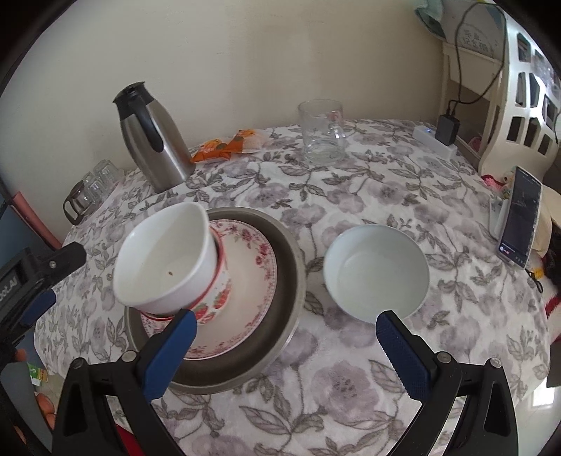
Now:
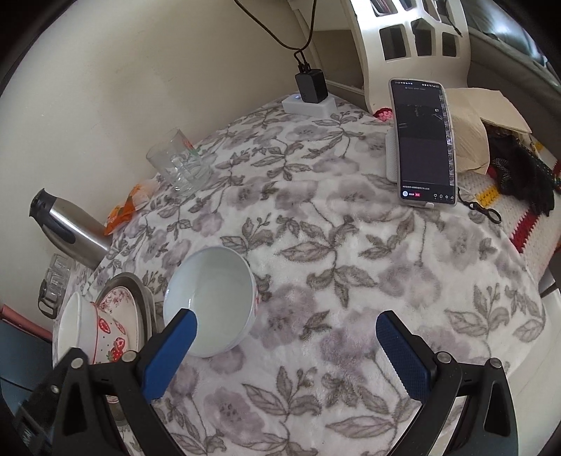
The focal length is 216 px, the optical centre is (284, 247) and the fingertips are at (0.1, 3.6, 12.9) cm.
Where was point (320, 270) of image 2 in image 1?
[447, 280]
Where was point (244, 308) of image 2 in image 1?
[413, 293]
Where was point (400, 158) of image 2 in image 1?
[506, 224]
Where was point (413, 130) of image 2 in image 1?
[519, 208]
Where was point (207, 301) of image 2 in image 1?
[363, 271]
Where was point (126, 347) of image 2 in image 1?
[230, 292]
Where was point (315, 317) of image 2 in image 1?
[440, 314]
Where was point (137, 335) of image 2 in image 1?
[273, 284]
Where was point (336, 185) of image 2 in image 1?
[460, 221]
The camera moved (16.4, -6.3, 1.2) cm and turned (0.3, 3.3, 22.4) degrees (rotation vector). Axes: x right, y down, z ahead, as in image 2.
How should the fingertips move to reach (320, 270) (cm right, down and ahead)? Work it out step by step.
In image 1: (447, 280)
Lens distortion: too large to triangulate
Depth: about 22.3 cm
Right of the camera: about 3.8 cm
Down from the camera: about 2.5 cm
From the fingertips = (right, down, depth) - fingertips = (3.8, 2.5, 22.3) - (0.1, 3.6, 12.9) = (3.7, -1.1, 9.4) cm
Is that point where the fingertips would close? no
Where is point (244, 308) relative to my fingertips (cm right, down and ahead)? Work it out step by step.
In image 1: (413, 293)
Lens distortion: too large to triangulate
Depth: about 20.7 cm
Right of the camera: about -3.9 cm
Down from the camera: about 6.0 cm
From the fingertips = (right, down, depth) - fingertips = (-3.9, 6.0, 20.7) - (0.1, 3.6, 12.9) = (-4.0, 2.4, 7.8) cm
Is that point where the fingertips would close? no
